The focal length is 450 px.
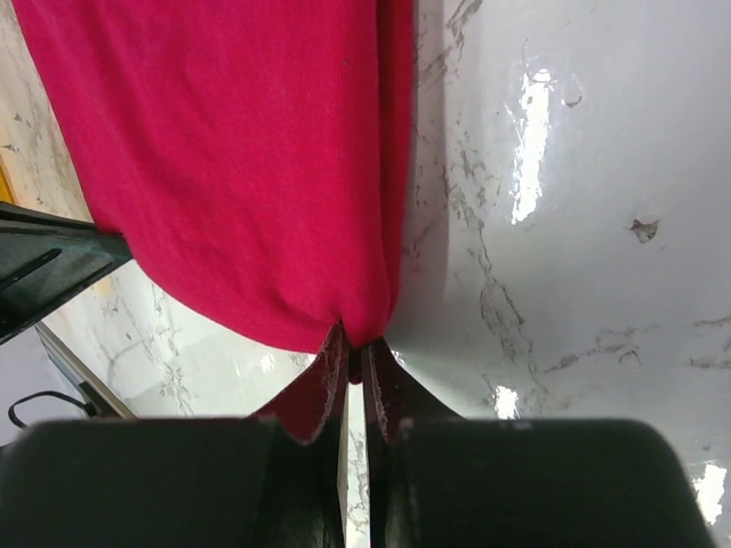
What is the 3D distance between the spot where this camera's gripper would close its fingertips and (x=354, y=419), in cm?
5.0

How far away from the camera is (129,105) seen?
0.586ft

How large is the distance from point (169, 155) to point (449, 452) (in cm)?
17.4

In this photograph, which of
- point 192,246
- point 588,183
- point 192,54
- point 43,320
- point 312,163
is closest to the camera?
point 588,183

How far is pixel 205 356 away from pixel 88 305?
0.229m

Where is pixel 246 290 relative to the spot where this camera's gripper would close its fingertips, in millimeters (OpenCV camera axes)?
(-44, -15, 25)

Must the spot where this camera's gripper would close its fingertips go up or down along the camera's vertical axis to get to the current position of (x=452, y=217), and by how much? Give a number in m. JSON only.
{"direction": "up", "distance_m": 0.035}

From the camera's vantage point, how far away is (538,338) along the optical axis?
0.361ft

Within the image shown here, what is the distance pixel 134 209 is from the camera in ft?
0.686

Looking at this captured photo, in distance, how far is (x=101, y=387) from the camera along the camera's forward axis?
21.68 inches

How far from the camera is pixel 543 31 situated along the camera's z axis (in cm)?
8.4

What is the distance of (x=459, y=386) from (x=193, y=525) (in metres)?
0.114

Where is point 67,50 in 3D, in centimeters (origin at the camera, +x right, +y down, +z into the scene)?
(-12.5, -9.5, 18.7)

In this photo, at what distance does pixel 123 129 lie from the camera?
18.3cm

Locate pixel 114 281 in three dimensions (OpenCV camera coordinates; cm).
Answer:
(-18.5, 0.5, 33.0)

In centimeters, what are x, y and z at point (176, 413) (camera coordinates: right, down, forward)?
(-15.2, 11.3, 36.2)

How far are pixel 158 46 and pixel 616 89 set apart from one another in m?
0.146

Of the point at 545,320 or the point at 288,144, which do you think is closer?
the point at 545,320

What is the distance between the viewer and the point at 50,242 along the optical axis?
0.226 metres

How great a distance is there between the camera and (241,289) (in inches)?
6.92

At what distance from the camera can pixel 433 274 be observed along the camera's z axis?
0.125 meters

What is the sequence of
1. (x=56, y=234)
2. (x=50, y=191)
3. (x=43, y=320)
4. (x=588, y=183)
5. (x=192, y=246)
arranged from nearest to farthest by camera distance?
(x=588, y=183) → (x=192, y=246) → (x=56, y=234) → (x=50, y=191) → (x=43, y=320)

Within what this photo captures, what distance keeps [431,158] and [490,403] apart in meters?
0.072

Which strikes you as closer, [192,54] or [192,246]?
[192,54]

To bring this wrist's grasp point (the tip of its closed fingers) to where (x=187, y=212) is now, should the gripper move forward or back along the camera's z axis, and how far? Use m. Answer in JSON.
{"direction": "forward", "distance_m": 0.032}

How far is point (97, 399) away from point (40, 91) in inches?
16.50

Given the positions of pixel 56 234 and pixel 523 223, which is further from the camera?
pixel 56 234
